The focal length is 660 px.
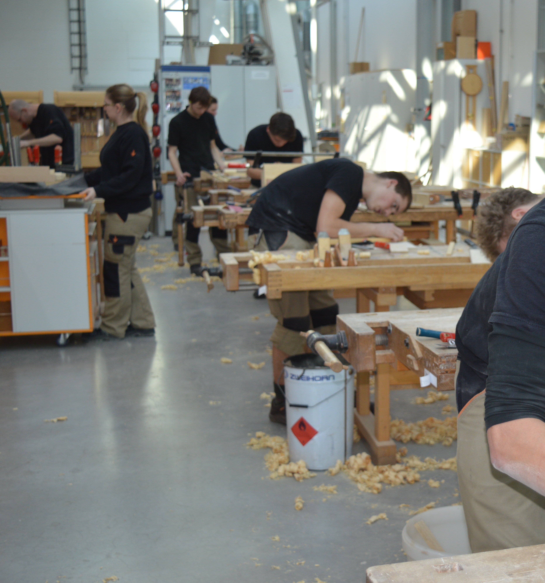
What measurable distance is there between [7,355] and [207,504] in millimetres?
2439

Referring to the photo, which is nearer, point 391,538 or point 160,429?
point 391,538

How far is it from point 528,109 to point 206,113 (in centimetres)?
381

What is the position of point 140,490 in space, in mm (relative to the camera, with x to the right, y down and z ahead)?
(-539, 810, 2668)

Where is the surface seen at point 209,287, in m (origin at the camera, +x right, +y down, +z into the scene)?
(-0.32, -0.02, 3.31)

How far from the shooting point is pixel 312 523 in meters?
2.40

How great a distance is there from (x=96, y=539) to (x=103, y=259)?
2.87 m

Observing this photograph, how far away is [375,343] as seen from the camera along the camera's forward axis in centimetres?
225

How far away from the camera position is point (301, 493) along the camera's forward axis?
262cm

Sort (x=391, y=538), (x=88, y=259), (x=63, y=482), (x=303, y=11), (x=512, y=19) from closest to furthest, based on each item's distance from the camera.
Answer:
(x=391, y=538), (x=63, y=482), (x=88, y=259), (x=512, y=19), (x=303, y=11)

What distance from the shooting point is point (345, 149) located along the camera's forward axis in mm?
12992

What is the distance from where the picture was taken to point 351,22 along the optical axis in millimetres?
13703

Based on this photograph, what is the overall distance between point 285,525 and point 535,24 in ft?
22.7

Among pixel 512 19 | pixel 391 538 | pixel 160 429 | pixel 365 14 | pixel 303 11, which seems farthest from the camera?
pixel 303 11

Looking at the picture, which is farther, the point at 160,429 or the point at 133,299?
the point at 133,299

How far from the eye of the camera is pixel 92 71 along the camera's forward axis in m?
13.9

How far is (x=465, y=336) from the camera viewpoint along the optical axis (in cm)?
121

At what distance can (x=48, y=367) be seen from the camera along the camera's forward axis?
13.6ft

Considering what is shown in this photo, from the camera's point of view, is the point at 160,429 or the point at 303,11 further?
the point at 303,11

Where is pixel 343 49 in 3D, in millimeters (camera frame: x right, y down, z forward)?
(1545, -5272, 14250)

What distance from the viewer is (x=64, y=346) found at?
15.0 ft

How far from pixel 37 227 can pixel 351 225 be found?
7.18 ft

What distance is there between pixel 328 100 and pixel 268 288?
13.4m
